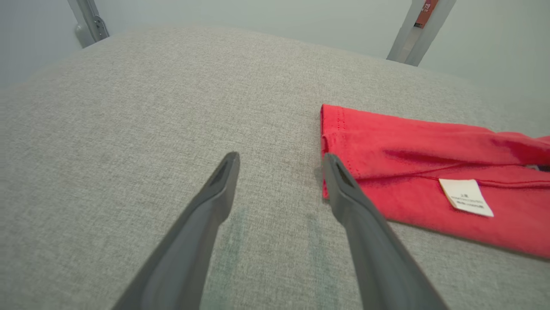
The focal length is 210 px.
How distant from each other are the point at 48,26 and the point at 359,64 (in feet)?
2.55

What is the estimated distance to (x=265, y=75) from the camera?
0.25 metres

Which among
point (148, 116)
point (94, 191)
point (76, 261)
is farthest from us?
point (148, 116)

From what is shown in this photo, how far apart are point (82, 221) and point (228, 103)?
0.14 metres

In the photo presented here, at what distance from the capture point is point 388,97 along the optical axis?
0.24m

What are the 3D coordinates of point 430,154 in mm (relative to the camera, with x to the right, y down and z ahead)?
(117, 6, 155)

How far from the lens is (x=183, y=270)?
0.187 feet

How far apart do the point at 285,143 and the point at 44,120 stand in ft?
0.69

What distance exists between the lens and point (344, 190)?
8.1 cm

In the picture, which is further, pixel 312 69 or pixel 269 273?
pixel 312 69

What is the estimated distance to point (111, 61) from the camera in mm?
243

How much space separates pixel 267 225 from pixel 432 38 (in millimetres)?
712

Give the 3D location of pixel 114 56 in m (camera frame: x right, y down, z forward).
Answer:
(-0.202, -0.112, 0.254)

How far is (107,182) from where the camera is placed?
138 millimetres

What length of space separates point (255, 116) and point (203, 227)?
13.7cm

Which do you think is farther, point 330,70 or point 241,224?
point 330,70

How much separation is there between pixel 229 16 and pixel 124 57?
1.567 ft

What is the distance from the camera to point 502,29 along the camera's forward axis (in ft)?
1.67

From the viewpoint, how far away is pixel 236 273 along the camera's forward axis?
4.47 inches

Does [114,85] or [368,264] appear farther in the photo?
[114,85]

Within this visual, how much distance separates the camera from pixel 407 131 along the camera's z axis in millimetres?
180

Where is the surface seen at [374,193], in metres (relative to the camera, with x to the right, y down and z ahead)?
(0.069, 0.033, 0.144)

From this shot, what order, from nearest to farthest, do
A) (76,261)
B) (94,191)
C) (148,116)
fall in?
(76,261) → (94,191) → (148,116)
